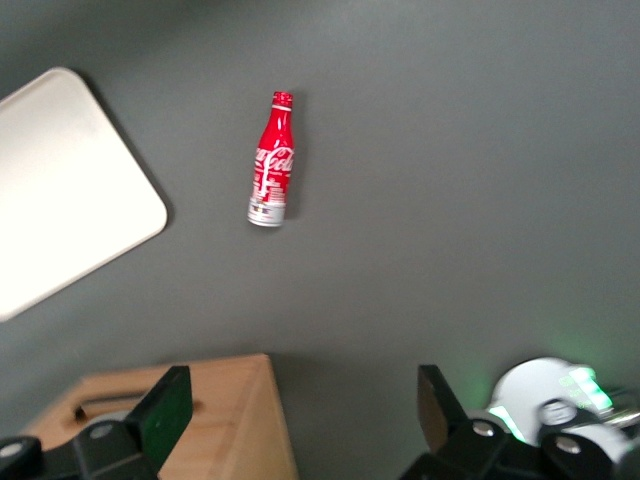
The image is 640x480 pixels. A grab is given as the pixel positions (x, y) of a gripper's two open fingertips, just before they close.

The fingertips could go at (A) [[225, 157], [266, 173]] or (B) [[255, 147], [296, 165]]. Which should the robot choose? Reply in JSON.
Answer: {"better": "B", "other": "finger_hits_object"}

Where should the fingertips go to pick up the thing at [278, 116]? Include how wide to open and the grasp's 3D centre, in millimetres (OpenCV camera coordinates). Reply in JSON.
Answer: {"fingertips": [[250, 155], [299, 164]], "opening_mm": 71, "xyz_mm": [-71, -116, 555]}

